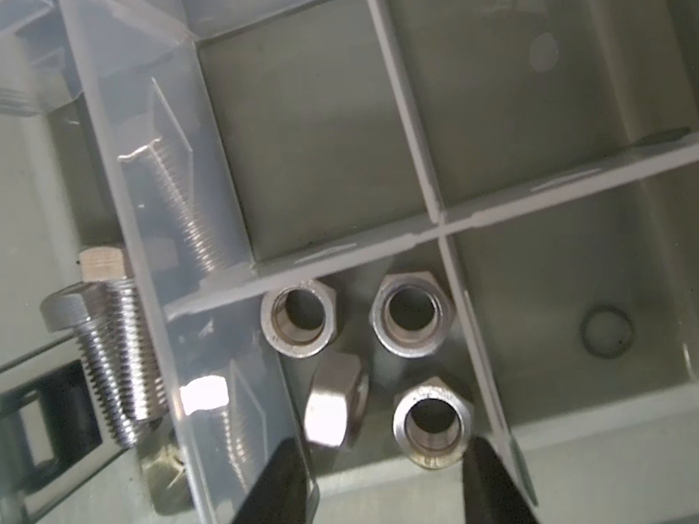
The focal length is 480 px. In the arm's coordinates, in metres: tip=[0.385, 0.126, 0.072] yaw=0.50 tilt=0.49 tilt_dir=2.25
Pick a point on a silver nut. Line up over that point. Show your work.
Silver nut: pixel (336, 402)
Where the gripper would land: (396, 365)
Error right in the picture ~ -0.016 m
Error up in the picture ~ -0.005 m
Picture right, in the arm's axes = (cos(yaw), sin(yaw)) = (cos(0.50), sin(0.50)) = (0.878, 0.479)
Picture up, in the arm's axes = (-sin(yaw), cos(yaw)) = (-0.479, 0.878)
Move = error right * picture right + error up * picture up = -0.016 * (0.878, 0.479) + (-0.005) * (-0.479, 0.878) = (-0.012, -0.012) m
Goal = tip + move = (0.385, 0.126) + (-0.012, -0.012) = (0.373, 0.114) m
Length of the move = sqrt((-0.012)**2 + (-0.012)**2) = 0.017 m
Lined up before the move (within 0.02 m)? 0.017 < 0.02, so yes
